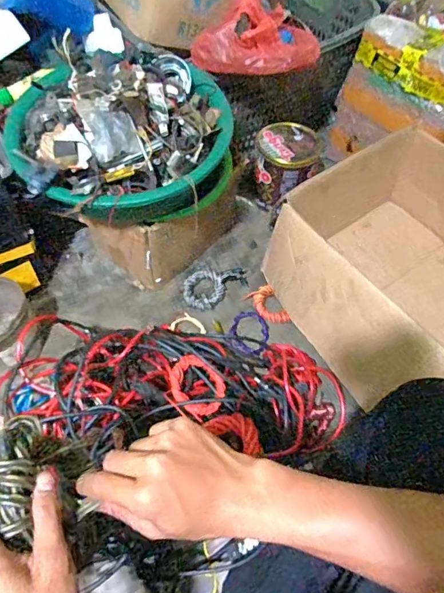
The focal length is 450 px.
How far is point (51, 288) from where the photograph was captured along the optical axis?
91.7 cm

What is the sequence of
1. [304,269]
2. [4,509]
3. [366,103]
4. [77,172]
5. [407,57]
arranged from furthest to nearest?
[366,103], [407,57], [304,269], [77,172], [4,509]

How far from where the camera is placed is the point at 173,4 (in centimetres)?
79.7

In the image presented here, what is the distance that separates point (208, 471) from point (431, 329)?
70.7 centimetres

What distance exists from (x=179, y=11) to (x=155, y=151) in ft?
1.159

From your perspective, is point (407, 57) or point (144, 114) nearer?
point (144, 114)

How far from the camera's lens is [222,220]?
101.2cm

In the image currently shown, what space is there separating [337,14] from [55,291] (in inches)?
37.71

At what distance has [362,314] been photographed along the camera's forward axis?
2.329ft

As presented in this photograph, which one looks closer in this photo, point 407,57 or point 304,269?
point 304,269

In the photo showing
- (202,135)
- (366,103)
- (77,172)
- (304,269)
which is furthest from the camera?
(366,103)

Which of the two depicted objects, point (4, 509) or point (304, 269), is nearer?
point (4, 509)

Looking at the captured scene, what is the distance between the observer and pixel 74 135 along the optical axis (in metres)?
0.625

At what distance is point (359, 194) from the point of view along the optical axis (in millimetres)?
1030

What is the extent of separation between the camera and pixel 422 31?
95.2 centimetres

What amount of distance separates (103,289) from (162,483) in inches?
25.23

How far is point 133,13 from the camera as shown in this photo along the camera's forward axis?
845 mm

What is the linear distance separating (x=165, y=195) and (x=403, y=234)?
58.8 cm

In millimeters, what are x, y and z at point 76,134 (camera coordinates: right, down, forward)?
(-208, -230, 626)

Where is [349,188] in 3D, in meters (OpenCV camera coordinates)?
(0.292, -0.247, 1.022)

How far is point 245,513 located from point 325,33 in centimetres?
119.1

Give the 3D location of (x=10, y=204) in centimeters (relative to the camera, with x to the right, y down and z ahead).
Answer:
(-37.3, -16.3, 77.8)

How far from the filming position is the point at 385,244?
97.8 centimetres
